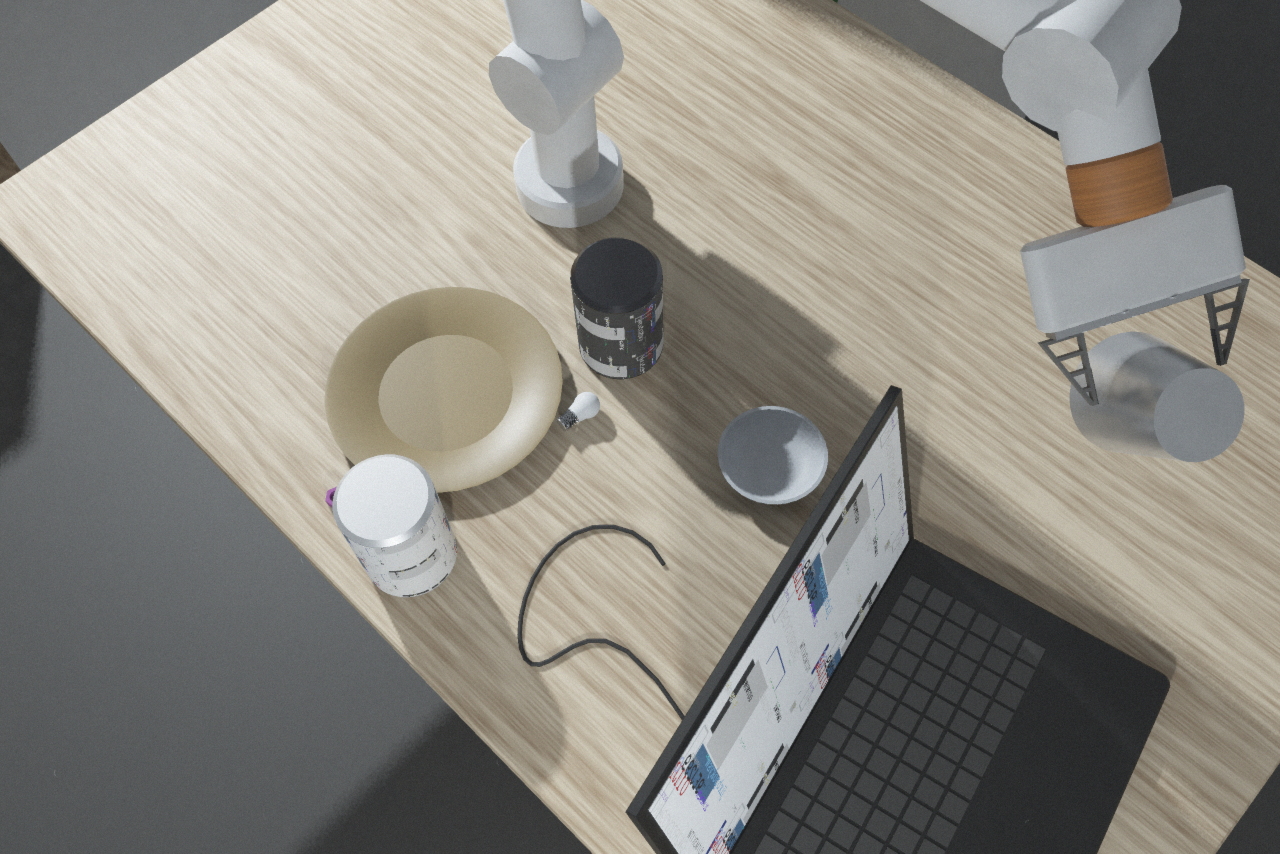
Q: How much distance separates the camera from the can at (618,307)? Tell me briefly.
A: I'd say 93.0cm.
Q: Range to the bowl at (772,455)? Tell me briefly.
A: About 98.4cm from the camera.
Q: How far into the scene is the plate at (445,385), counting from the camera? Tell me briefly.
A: I'd say 102.3cm.
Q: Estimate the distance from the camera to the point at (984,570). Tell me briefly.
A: The depth is 93.6cm.
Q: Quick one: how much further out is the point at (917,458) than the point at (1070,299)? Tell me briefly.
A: It's 21.3cm deeper.
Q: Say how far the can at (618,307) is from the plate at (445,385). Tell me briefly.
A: Around 18.6cm.
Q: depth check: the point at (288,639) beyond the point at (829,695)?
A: yep
